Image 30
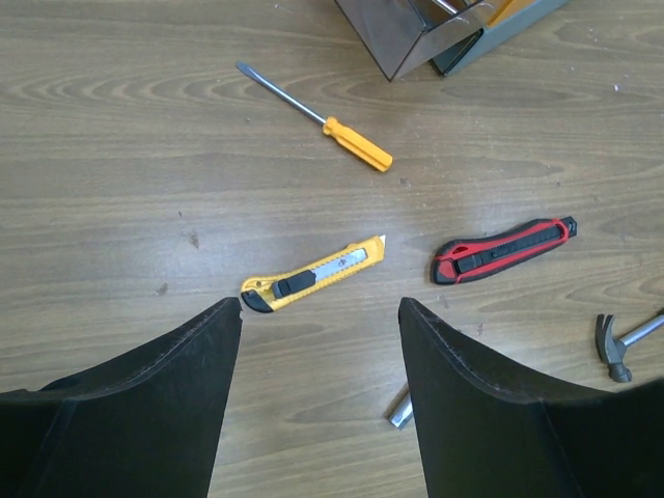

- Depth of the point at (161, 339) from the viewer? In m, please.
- about 0.101 meters
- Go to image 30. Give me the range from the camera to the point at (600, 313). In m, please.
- about 0.406 meters
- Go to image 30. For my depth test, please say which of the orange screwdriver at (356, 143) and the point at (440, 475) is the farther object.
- the orange screwdriver at (356, 143)
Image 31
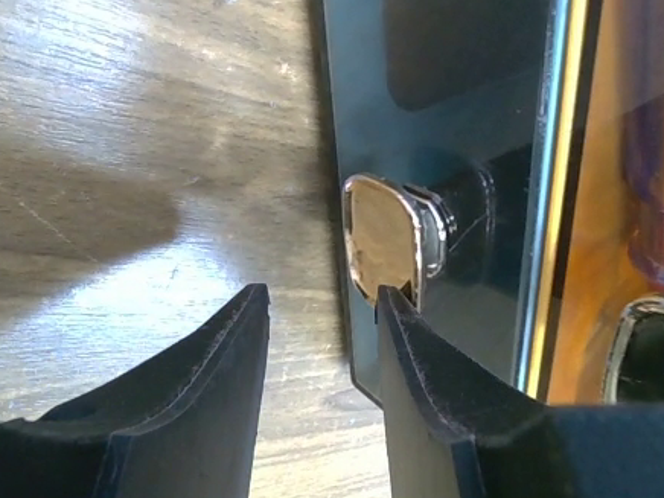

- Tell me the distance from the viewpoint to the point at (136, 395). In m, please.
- about 0.082 meters
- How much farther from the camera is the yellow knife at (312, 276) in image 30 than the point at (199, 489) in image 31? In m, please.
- 0.255 meters
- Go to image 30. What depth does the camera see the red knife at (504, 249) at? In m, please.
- about 0.372 meters
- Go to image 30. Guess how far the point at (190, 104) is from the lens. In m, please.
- about 0.344 meters
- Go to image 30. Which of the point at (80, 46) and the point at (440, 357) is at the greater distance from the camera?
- the point at (80, 46)
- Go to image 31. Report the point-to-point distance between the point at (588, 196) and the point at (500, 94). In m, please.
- about 0.027 meters
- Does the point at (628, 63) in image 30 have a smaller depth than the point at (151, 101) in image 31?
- no
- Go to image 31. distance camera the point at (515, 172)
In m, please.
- about 0.121 meters
